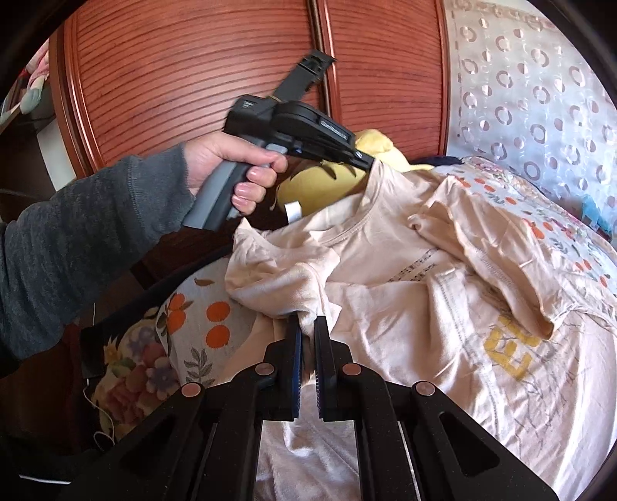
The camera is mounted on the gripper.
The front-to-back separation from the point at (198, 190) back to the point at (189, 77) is 21.8 cm.
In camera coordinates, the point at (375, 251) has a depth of 20.9 cm.
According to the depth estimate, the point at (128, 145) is 41.8 cm from the camera.
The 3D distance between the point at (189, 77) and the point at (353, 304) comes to 61.9 cm.
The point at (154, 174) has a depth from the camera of 15.1 cm.
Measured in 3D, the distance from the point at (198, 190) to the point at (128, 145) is 47.8 cm.
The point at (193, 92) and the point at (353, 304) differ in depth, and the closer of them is the point at (353, 304).
